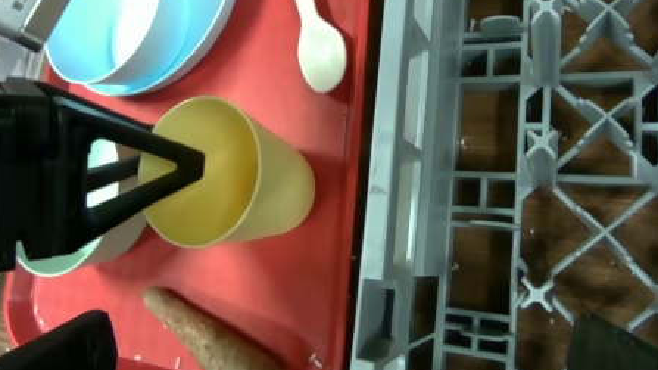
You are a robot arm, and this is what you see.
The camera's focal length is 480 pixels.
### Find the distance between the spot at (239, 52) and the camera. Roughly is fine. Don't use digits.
thirty-five centimetres

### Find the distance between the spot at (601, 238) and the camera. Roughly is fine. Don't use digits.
twenty-two centimetres

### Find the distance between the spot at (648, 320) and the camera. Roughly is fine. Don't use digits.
twenty-two centimetres

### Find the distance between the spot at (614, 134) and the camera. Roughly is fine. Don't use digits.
twenty-two centimetres

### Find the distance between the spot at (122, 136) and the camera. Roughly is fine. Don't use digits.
twenty-one centimetres

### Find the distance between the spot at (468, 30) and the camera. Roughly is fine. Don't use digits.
twenty-seven centimetres

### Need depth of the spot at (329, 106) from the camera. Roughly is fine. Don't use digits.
thirty-one centimetres

